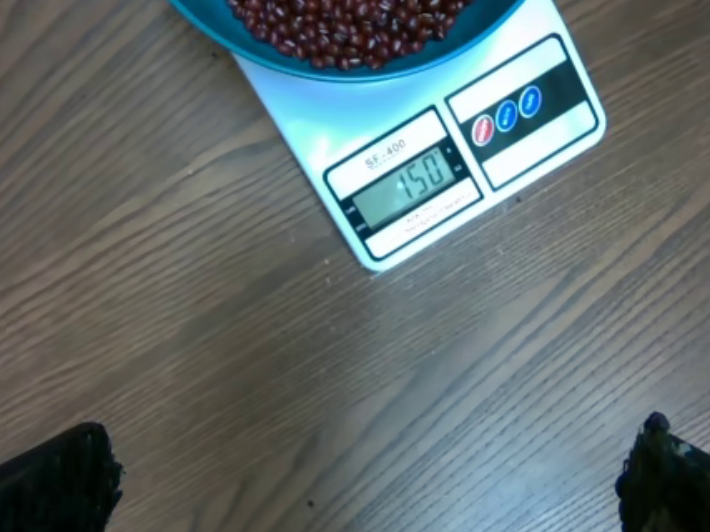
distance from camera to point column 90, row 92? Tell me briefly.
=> 29.2 centimeters, roughly.
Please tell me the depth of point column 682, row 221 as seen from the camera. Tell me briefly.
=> Roughly 30.5 centimeters.
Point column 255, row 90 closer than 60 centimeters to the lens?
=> Yes
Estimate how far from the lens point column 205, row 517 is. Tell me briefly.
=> Maybe 32.0 centimeters.
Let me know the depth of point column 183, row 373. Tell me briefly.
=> Close to 31.0 centimeters.
